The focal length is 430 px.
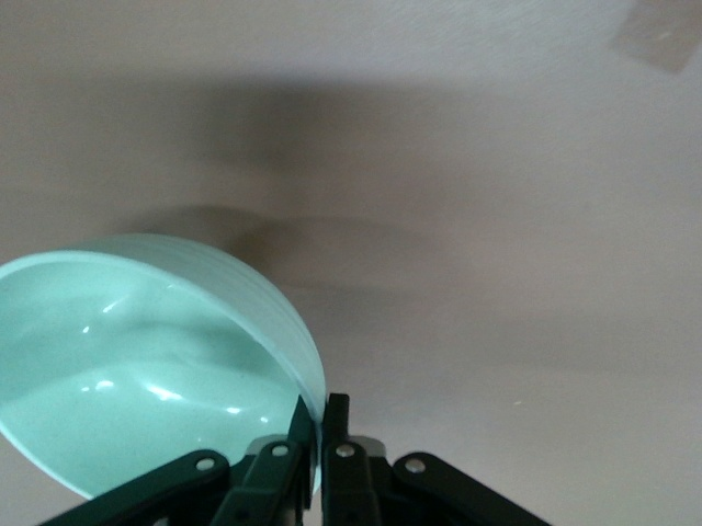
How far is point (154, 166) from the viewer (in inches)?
7.69

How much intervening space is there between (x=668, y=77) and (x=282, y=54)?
5.90 inches

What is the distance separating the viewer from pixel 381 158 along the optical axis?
185 millimetres

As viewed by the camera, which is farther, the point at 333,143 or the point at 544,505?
the point at 544,505

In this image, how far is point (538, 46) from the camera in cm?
16.0

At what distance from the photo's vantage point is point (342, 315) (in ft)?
0.74

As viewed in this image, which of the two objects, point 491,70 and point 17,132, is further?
point 17,132

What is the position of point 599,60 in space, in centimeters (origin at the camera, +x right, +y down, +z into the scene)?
(9.4, -7.8, 16.1)

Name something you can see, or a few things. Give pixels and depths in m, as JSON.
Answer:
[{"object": "green bowl", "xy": [144, 374], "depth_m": 0.185}]

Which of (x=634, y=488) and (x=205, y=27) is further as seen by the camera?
(x=634, y=488)

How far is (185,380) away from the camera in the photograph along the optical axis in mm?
189

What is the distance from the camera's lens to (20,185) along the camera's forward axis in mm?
206

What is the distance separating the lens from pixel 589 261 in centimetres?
20.0

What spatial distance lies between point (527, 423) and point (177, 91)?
256 millimetres

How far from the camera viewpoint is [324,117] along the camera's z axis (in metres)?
0.18

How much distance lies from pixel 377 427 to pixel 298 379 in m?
0.15

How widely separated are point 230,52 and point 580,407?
257 mm

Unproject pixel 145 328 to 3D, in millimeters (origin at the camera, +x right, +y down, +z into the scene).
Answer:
(-90, 28, 183)
